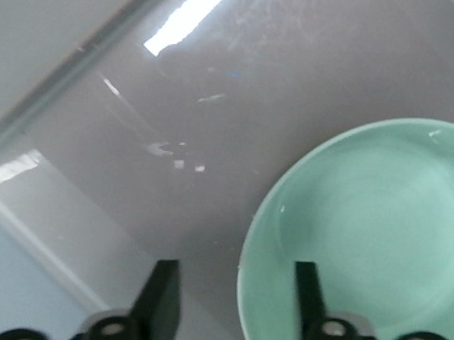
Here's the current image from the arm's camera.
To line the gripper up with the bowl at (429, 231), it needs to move 0.085 m right.
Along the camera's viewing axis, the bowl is 0.222 m out.
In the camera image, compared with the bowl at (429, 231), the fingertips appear lower.
